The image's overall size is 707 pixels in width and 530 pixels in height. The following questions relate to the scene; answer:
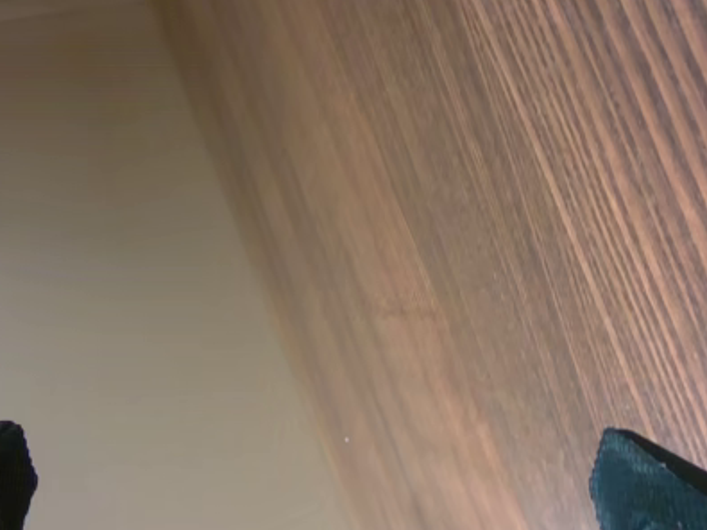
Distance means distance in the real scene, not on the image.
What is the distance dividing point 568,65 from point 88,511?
24.01 inches

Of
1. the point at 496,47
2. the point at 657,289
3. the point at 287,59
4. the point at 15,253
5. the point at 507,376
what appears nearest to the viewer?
the point at 657,289

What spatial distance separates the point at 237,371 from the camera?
671mm

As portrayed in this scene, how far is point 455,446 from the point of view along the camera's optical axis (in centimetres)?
40.2

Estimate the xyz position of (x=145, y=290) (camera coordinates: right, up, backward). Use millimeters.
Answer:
(-235, -29, -643)

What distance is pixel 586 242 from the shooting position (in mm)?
241

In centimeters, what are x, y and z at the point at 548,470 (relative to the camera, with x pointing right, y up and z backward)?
(10.2, -10.8, -32.0)

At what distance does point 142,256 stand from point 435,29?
47.8cm

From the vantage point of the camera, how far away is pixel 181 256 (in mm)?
664

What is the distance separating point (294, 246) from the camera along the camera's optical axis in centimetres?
55.0

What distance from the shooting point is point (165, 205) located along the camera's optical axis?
66.4cm

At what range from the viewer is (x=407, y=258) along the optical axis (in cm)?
37.2

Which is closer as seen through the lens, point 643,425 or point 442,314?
point 643,425

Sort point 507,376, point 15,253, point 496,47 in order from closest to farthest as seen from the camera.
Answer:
point 496,47 → point 507,376 → point 15,253

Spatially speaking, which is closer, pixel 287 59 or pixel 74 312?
pixel 287 59

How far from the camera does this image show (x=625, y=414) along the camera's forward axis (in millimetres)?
256

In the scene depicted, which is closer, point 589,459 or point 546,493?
point 589,459

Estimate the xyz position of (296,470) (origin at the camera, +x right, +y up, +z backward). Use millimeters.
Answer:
(-68, -238, -682)

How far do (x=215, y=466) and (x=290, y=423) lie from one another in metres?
0.097

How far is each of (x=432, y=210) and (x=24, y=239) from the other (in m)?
0.484

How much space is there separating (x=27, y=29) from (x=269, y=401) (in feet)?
1.690

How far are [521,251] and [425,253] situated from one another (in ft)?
0.271

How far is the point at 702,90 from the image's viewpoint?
18.0 cm
